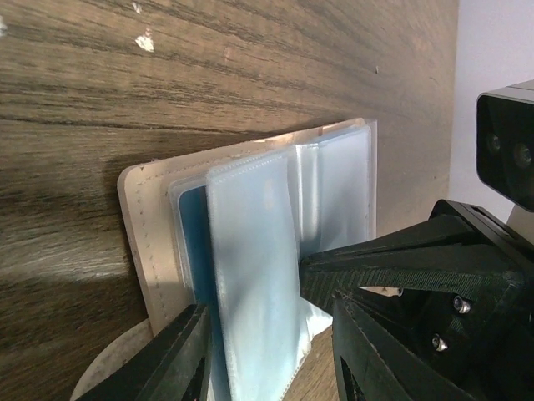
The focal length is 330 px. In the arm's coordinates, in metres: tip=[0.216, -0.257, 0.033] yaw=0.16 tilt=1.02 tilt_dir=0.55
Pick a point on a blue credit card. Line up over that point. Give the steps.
Blue credit card: pixel (193, 242)
Going straight down, the gripper lands at: (240, 312)
Gap right in the picture ≈ -0.012 m
Gap up in the picture ≈ 0.024 m
Picture right, in the arm's axes = (cos(yaw), sin(yaw)) = (cos(0.16), sin(0.16)) = (0.987, 0.159)
Picture up, in the arm's axes = (-sin(yaw), cos(yaw)) = (-0.159, 0.987)
Move = gap right × picture right + gap up × picture up = -0.012 × (0.987, 0.159) + 0.024 × (-0.159, 0.987) = (-0.016, 0.022) m
Goal = tip + move = (0.216, -0.257) + (-0.016, 0.022) = (0.200, -0.235) m
Distance to move = √((-0.016)² + 0.022²) = 0.027 m
Lined up before the move (within 0.02 m)? 0.027 ≥ 0.02, so no
